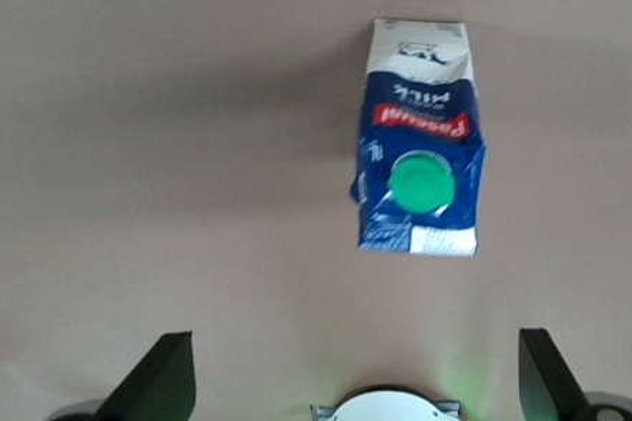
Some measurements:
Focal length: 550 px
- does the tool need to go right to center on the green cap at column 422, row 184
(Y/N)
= Y
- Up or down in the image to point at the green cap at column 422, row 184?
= up
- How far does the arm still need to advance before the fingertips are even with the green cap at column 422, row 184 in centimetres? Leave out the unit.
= 13.5
